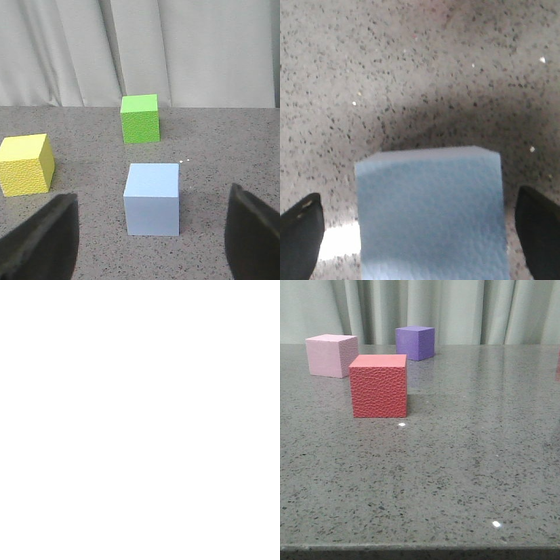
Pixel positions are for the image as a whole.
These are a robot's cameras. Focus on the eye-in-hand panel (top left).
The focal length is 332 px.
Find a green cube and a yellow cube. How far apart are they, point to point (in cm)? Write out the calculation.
Green cube: pixel (140, 119), depth ~ 53.4 cm
Yellow cube: pixel (24, 164), depth ~ 44.0 cm
Difference across the image ~ 16.3 cm
Depth difference = 53.4 - 44.0 = 9.4 cm
Straight-line distance = sqrt(difference across the image**2 + depth difference**2) = sqrt(16.3**2 + 9.4**2) = 18.8 cm
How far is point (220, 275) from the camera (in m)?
0.34
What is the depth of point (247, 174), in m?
0.47
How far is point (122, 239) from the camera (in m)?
0.39
